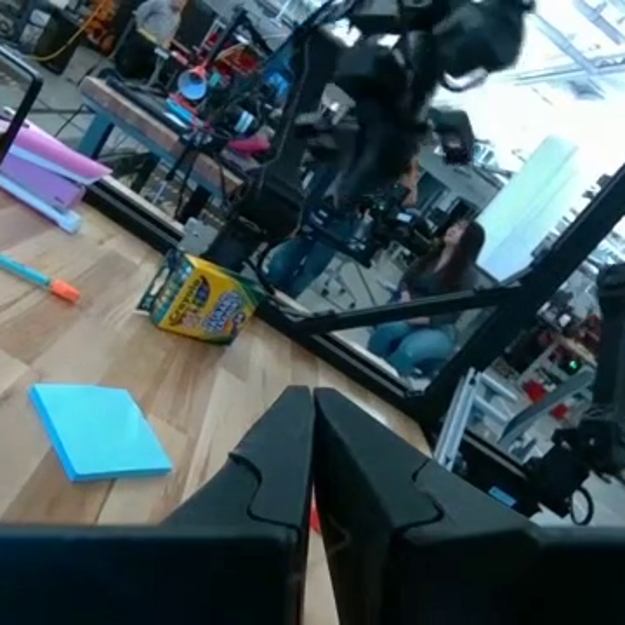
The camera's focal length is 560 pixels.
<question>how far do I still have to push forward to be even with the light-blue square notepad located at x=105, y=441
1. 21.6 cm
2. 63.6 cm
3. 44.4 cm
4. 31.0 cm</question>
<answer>1.</answer>
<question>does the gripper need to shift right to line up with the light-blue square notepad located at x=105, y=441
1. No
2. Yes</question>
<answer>1.</answer>
